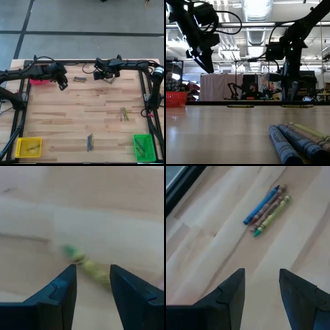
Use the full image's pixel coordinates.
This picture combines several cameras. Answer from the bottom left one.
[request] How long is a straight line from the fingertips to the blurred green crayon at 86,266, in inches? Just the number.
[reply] 1.1
